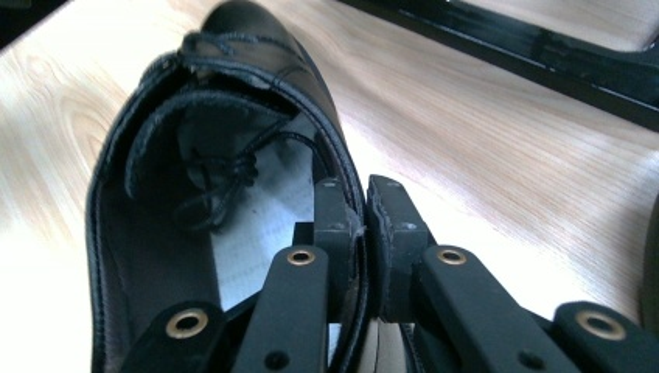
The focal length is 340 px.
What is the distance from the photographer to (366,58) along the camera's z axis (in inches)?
9.36

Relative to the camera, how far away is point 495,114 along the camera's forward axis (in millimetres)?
196

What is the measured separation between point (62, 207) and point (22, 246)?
3.6 centimetres

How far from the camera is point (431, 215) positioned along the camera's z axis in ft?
0.58

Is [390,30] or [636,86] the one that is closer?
[636,86]

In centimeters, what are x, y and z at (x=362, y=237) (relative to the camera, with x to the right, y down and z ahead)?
(0.9, 1.3, 9.0)

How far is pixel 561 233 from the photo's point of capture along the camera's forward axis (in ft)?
0.53

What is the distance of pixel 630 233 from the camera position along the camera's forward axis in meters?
0.15

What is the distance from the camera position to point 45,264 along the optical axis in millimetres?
224

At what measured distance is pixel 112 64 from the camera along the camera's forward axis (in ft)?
1.00

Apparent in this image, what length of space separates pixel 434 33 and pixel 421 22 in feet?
0.04

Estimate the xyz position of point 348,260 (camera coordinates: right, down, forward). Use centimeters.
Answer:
(0.5, 1.7, 7.9)

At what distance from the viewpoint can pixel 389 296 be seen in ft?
0.26

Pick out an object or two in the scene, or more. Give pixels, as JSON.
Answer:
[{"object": "shoe", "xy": [156, 193]}]

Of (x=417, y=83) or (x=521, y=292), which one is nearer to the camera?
(x=521, y=292)

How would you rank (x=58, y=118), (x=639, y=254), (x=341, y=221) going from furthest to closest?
(x=58, y=118)
(x=639, y=254)
(x=341, y=221)

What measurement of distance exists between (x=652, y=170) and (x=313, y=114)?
175 millimetres

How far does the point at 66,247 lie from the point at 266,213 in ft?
0.49
